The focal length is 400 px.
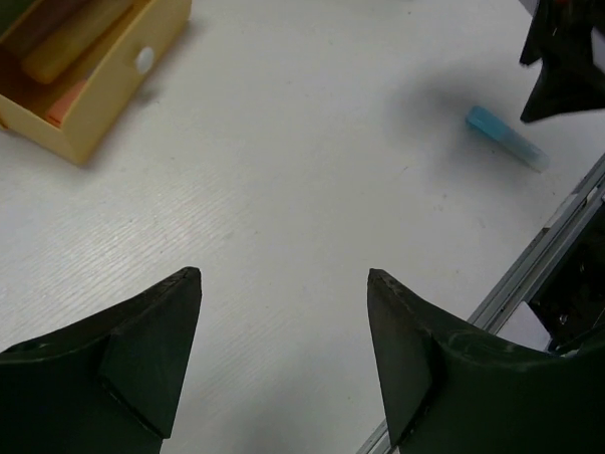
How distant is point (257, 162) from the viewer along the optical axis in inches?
14.30

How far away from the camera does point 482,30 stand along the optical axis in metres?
0.519

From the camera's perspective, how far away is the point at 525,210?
1.510 ft

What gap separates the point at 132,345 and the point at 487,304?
1.296ft

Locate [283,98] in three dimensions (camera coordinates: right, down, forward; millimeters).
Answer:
(-19, -126, 390)

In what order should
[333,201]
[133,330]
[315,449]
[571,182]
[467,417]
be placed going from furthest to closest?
1. [571,182]
2. [333,201]
3. [315,449]
4. [133,330]
5. [467,417]

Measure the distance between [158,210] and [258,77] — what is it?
166mm

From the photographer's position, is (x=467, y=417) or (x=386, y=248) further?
(x=386, y=248)

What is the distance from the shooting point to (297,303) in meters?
0.341

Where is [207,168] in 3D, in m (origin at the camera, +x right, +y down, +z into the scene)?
(-0.084, -0.051, 0.345)

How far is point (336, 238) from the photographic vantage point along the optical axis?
36.9 centimetres

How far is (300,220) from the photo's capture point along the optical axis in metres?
0.362

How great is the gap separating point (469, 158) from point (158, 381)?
43.3 centimetres

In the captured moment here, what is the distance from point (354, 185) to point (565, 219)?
0.282m

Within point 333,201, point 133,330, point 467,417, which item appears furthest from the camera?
point 333,201

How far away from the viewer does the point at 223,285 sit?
1.062 feet

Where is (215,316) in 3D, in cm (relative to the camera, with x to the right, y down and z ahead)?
(-7.0, 7.2, 31.5)

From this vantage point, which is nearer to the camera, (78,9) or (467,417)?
(467,417)

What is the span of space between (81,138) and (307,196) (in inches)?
7.52

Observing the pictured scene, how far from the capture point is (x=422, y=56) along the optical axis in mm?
470

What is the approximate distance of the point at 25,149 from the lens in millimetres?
300

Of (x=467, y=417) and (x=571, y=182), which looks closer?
(x=467, y=417)

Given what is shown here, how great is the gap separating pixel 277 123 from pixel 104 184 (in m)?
0.164
